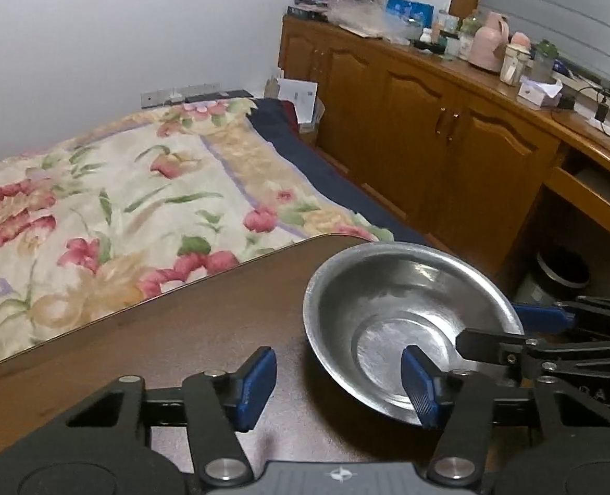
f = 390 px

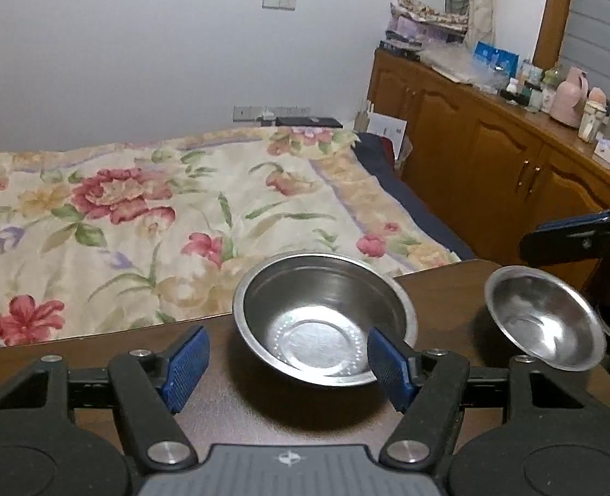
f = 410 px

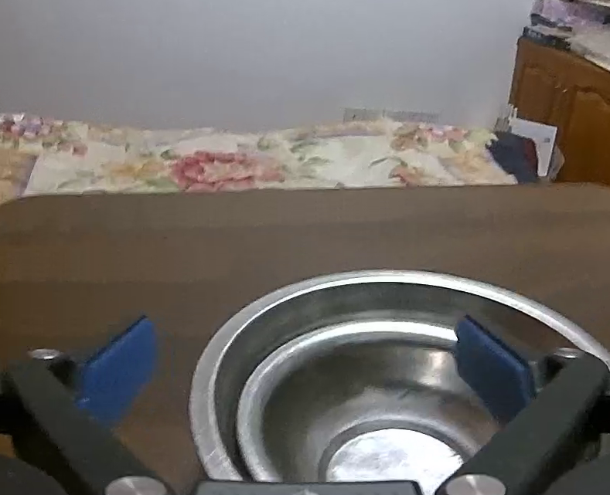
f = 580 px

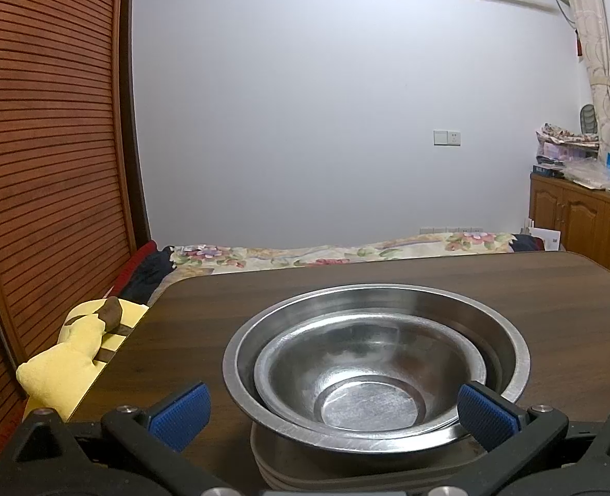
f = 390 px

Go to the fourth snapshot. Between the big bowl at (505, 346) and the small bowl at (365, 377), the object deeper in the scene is the small bowl.
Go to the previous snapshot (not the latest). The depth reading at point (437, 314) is 27.6 cm.
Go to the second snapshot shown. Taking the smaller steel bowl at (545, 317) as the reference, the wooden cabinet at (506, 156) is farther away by 102.8 cm.
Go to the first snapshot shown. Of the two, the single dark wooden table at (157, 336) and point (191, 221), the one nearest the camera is the single dark wooden table at (157, 336).
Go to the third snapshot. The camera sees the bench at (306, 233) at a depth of 48.7 cm.
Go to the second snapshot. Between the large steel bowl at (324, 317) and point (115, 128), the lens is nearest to the large steel bowl at (324, 317).
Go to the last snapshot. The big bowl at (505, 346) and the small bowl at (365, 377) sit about 10.0 cm from each other.
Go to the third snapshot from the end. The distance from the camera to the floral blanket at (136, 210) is 87.9 cm.
